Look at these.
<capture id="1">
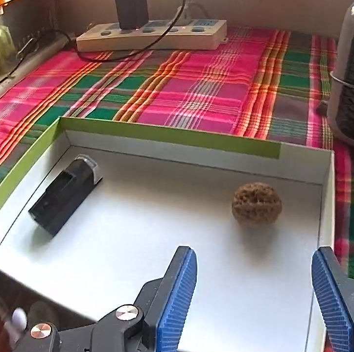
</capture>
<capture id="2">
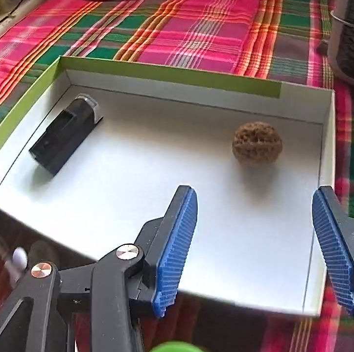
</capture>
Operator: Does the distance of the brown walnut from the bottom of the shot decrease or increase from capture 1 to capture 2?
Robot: increase
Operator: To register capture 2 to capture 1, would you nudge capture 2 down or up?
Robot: down
